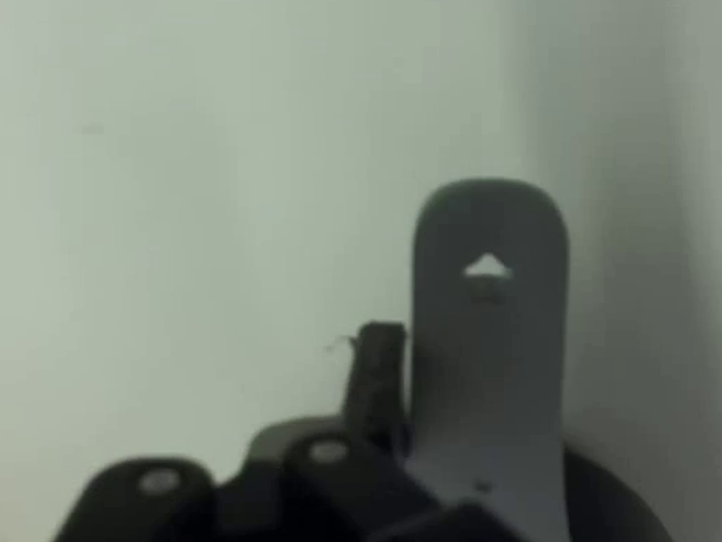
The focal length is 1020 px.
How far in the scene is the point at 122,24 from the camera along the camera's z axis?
21.6 centimetres

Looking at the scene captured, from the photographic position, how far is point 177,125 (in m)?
0.224

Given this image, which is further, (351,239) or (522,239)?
(351,239)

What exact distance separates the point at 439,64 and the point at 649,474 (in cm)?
11.5

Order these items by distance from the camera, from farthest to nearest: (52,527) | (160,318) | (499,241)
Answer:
(52,527), (160,318), (499,241)

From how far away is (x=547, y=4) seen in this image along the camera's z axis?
208mm

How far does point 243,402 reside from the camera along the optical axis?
0.818 feet

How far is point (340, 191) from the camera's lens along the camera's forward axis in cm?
22.7

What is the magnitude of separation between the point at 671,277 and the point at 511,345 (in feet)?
0.275

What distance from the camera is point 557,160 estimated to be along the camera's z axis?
0.221 m

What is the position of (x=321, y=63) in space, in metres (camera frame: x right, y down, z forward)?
(-0.008, -0.044, 0.217)

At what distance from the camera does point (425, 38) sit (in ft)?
0.699

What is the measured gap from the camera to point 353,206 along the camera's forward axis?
0.749ft

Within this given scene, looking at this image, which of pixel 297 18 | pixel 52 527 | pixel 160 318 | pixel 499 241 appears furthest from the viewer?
pixel 52 527

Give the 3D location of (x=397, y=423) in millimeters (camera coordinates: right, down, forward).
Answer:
(5, 20, 135)

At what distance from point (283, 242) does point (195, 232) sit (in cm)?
2.0

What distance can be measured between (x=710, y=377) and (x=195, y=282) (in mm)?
123

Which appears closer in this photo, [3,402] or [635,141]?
[635,141]

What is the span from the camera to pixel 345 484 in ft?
0.378

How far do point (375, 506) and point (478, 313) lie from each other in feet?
0.185

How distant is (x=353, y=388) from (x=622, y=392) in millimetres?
119

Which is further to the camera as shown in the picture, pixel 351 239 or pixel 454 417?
pixel 351 239

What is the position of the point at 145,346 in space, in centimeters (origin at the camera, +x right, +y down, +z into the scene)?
(-5.0, 1.8, 24.5)
